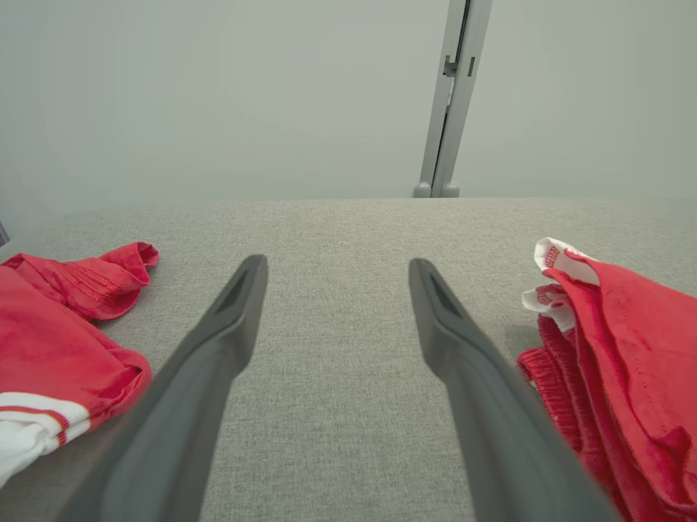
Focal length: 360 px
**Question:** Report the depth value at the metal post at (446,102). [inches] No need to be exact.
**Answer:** 28

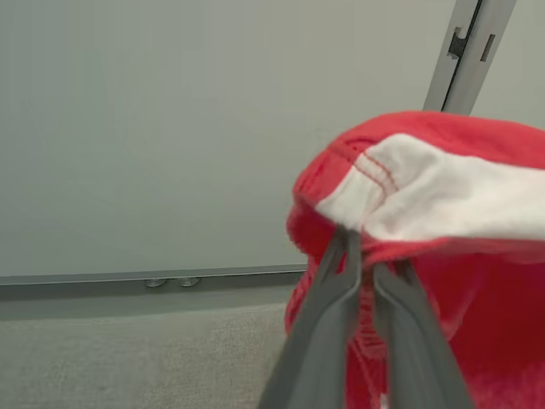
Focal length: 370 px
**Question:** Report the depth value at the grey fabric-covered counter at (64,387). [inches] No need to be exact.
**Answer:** 9

